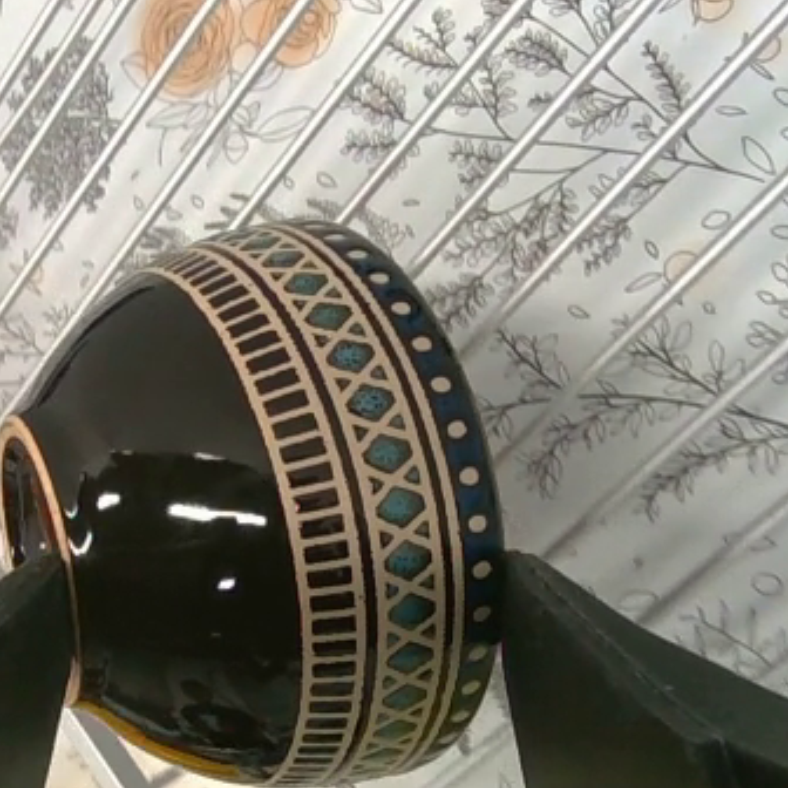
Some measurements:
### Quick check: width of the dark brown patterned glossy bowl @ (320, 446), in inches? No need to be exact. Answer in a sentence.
The width across the dark brown patterned glossy bowl @ (320, 446) works out to 3 in.

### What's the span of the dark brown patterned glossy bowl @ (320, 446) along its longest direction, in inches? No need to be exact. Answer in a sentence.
At full length, the dark brown patterned glossy bowl @ (320, 446) measures close to 4 in.

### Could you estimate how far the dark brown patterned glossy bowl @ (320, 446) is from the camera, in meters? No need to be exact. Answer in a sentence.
The dark brown patterned glossy bowl @ (320, 446) appears at a camera distance of 0.13 m.

